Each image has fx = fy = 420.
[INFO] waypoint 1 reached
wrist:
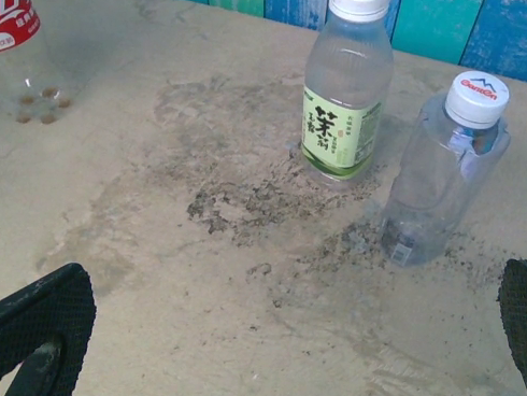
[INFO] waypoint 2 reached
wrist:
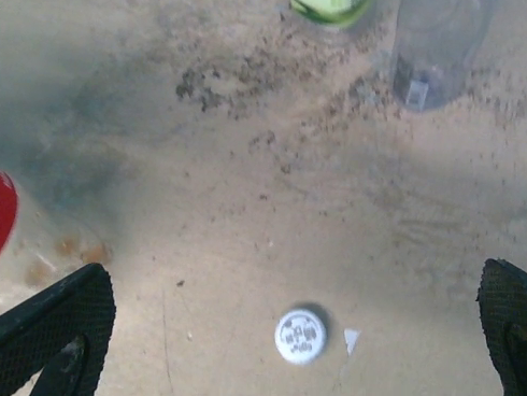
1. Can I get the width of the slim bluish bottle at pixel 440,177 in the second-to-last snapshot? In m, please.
Roughly 0.053 m.
